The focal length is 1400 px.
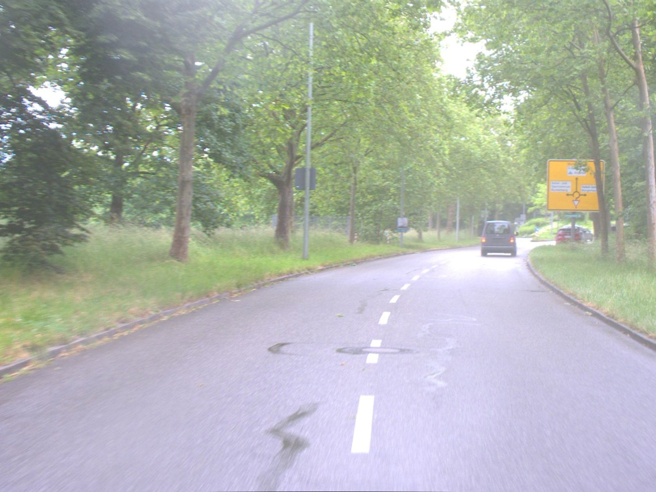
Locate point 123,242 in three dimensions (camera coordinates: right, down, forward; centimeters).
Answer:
(-497, -7, 3408)

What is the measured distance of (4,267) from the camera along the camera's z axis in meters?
24.1

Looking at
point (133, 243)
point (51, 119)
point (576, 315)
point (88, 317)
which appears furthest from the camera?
point (133, 243)

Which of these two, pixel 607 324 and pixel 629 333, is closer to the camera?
pixel 629 333

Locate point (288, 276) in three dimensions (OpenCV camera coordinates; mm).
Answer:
(-1026, 780, 36477)

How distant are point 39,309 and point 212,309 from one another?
590cm

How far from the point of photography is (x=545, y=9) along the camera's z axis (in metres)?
35.6

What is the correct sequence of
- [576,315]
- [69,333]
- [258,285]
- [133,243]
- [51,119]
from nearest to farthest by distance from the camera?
[69,333]
[576,315]
[51,119]
[258,285]
[133,243]

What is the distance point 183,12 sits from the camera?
22859 mm

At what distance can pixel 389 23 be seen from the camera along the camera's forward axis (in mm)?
35613

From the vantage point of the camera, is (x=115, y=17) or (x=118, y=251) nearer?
(x=115, y=17)

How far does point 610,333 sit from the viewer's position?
1986cm

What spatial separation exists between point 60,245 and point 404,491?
20561 mm

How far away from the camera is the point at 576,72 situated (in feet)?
166

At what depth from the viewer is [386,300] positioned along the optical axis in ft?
83.7

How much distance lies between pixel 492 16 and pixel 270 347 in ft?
81.1

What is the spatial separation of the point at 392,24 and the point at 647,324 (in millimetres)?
16296

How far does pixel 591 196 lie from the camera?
68.6 metres

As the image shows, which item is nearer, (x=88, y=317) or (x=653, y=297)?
(x=88, y=317)

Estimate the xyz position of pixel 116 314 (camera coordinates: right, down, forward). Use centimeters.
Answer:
(-282, 90, 1873)

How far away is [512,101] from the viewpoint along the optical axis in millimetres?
58424

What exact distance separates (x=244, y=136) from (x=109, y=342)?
115ft

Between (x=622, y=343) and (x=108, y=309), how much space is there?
683 cm
